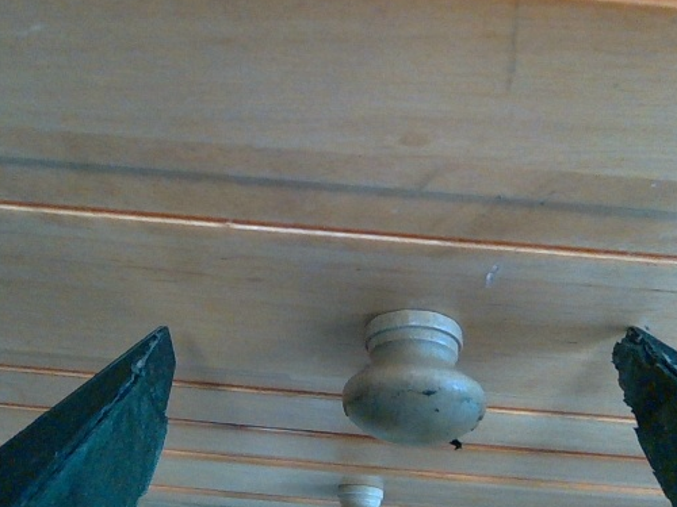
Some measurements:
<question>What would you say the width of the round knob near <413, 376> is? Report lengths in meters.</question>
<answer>0.021m</answer>
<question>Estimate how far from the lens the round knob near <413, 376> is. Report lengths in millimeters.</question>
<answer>87mm</answer>
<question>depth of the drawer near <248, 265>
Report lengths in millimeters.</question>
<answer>87mm</answer>
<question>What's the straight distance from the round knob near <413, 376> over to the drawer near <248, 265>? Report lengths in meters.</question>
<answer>0.032m</answer>
